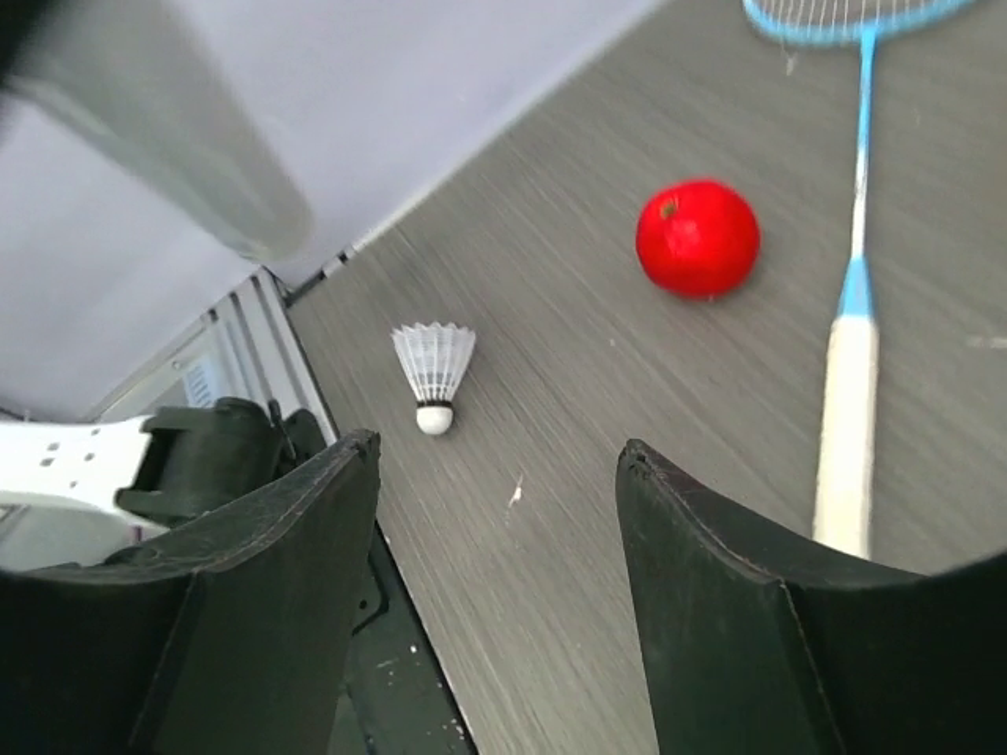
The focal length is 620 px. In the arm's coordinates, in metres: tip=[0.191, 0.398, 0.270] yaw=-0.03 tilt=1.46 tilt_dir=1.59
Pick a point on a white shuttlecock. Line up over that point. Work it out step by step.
White shuttlecock: at (435, 353)
Spot straight below the gripper: (684, 633)
Offset right in the image: about -0.140 m
Offset up in the image: about 0.191 m
Image right, in the arm's axes = (cos(yaw), sin(yaw)) = (cos(-0.03), sin(-0.03)) = (1.000, -0.030)
Image up, in the arm's axes = (-sin(yaw), cos(yaw)) = (0.030, 1.000)
Move = offset right * image right + offset up * image up = -0.140 * (1.000, -0.030) + 0.191 * (0.030, 1.000) = (-0.134, 0.195) m
New position = tip + move = (0.191, 0.398) + (-0.134, 0.195) = (0.057, 0.593) m
Distance to move = sqrt((-0.134)^2 + 0.195^2) = 0.237 m
Lined up before moving (within 0.02 m)? 0.237 >= 0.02, so no
